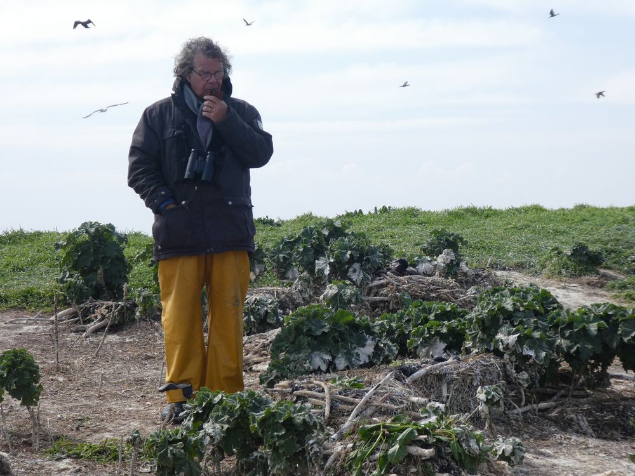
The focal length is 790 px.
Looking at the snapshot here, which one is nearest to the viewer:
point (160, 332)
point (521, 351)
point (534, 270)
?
point (521, 351)

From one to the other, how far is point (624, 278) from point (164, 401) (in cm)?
552

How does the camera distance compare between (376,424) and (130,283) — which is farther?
(130,283)

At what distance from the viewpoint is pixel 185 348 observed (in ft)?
15.5

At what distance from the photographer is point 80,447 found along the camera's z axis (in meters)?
4.17

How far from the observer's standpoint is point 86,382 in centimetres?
588

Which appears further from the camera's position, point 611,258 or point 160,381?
point 611,258

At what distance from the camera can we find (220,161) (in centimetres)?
469

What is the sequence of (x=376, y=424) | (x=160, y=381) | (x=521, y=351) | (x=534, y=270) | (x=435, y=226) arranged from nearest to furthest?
(x=376, y=424)
(x=521, y=351)
(x=160, y=381)
(x=534, y=270)
(x=435, y=226)

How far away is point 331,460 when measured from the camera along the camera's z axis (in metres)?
3.59

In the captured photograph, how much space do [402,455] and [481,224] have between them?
328 inches

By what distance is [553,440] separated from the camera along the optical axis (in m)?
4.39

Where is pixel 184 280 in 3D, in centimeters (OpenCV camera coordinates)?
(-79, 26, 469)

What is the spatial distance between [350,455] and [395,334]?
2048 mm

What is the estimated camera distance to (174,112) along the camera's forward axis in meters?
4.73

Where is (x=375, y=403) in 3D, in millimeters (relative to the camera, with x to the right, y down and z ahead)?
(296, 844, 4020)

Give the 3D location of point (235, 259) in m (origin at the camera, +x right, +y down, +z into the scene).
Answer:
(-0.49, 0.13, 4.77)

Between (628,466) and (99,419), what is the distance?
119 inches

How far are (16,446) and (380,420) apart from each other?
1972mm

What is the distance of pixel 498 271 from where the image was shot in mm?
8859

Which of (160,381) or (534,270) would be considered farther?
(534,270)

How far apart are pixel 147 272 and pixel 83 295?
1531 millimetres

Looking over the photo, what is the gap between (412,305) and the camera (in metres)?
5.80
